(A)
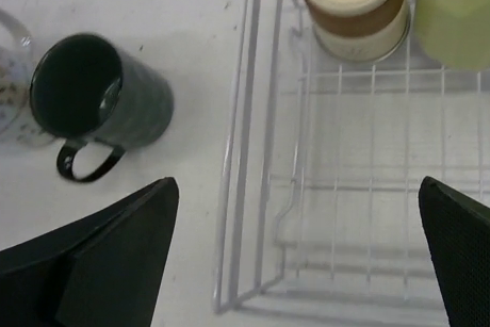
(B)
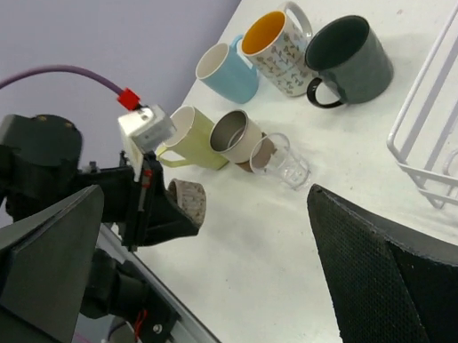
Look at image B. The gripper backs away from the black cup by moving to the left.
